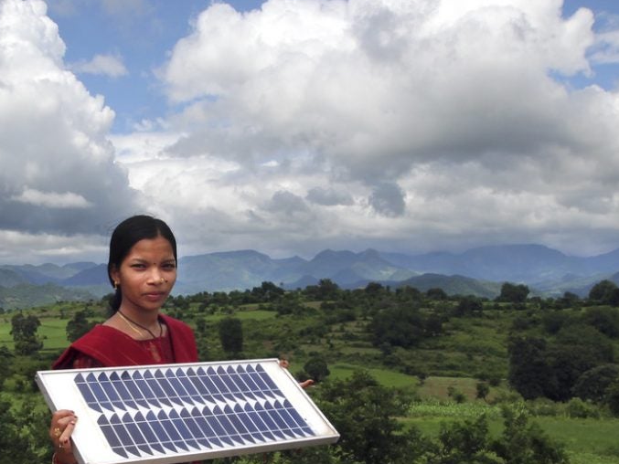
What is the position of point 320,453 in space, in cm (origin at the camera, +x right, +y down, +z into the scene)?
(7, 250, 789)

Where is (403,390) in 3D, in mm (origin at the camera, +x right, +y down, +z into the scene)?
(1083, 2047, 9244)

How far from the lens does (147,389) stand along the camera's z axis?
272 cm

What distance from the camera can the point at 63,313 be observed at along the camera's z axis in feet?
245

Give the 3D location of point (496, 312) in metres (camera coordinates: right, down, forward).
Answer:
(19.22, 9.62, 84.62)

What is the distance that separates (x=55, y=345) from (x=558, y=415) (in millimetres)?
30497

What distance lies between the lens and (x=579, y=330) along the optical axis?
69611mm

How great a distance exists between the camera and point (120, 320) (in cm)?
309

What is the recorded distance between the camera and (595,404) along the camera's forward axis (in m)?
39.4

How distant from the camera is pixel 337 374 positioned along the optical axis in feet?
33.6

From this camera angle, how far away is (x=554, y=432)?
28.1 meters

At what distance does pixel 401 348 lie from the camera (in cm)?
6304

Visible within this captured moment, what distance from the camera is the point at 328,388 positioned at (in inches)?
336

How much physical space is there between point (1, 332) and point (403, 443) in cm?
5943

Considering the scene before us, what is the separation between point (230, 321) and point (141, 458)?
54505 millimetres

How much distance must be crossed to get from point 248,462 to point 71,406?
24.2ft

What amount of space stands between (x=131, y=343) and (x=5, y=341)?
52697 millimetres
